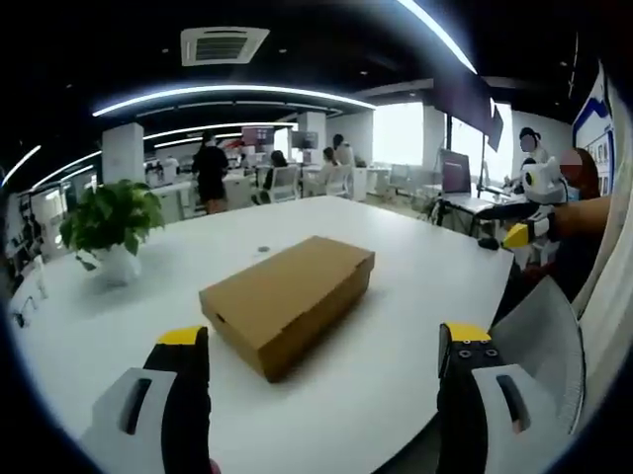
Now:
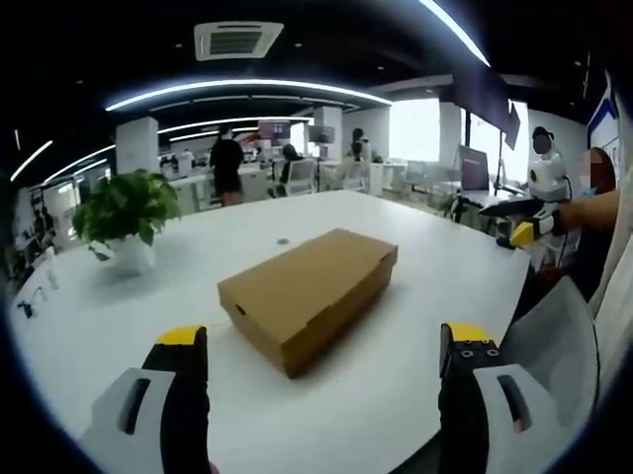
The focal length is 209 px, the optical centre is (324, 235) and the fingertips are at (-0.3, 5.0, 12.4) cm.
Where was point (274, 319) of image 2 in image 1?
[251, 326]
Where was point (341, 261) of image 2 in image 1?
[318, 268]
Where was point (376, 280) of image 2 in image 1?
[353, 286]
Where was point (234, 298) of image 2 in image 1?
[215, 307]
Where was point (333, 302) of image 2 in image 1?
[308, 309]
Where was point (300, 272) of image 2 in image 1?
[277, 279]
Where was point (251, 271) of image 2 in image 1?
[232, 279]
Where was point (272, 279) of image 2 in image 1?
[250, 287]
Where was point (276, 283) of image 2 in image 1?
[254, 291]
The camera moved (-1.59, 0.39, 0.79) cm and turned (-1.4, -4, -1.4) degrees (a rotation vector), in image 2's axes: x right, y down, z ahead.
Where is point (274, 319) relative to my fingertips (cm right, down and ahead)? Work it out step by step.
Match in image 1: (251, 326)
Lens distortion: too large to triangulate
Estimated depth ≈ 22.4 cm
Right of the camera ≈ -5.8 cm
Down from the camera ≈ 9.7 cm
Offset = (right, down, depth) − fingertips = (-5.8, 9.7, 22.4) − (-0.3, 5.0, 12.4) = (-5.5, 4.7, 10.0) cm
Between the fingers? no
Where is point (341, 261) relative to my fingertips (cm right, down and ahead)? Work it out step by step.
Match in image 1: (318, 268)
Lens distortion: small
Without the rotation = (318, 268) rotated by (1.4, 4, 1.4) degrees = (332, 263)
Shift in x = 332 − 341 = -9 px, too small to triangulate
Estimated depth ≈ 34.8 cm
Right of the camera = (x − centre x) × depth ÷ focal length = (341 − 324) × 34.8 ÷ 209 = 2.8 cm
Down from the camera = (y − centre y) × depth ÷ focal length = (261 − 235) × 34.8 ÷ 209 = 4.3 cm
Offset = (right, down, depth) − fingertips = (2.8, 4.3, 34.8) − (-0.3, 5.0, 12.4) = (3.1, -0.7, 22.4) cm
Between the fingers? no
